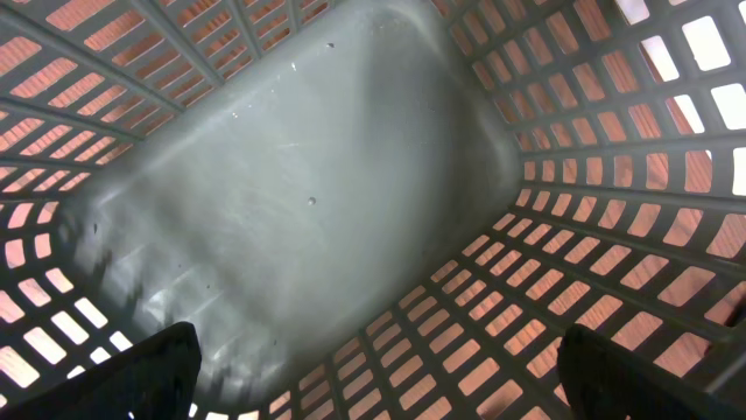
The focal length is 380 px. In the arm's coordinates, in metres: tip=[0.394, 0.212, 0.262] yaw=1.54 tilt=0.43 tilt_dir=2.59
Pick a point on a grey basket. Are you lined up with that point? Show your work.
Grey basket: at (586, 91)
Where the gripper would land: (312, 223)
Gap right in the image ≈ 0.178 m
Gap up in the image ≈ 0.103 m
Image right, in the arm's axes = (cos(yaw), sin(yaw)) = (cos(1.54), sin(1.54)) = (0.031, 1.000)
Image up, in the arm's axes = (-sin(yaw), cos(yaw)) = (-1.000, 0.031)
Move = gap right × image right + gap up × image up = 0.178 × (0.031, 1.000) + 0.103 × (-1.000, 0.031) = (-0.097, 0.181) m
Goal = tip + move = (0.394, 0.212) + (-0.097, 0.181) = (0.297, 0.393) m
Length of the move = √((-0.097)² + 0.181²) = 0.205 m
Lined up (within 0.02 m)? 0.205 ≥ 0.02, so no
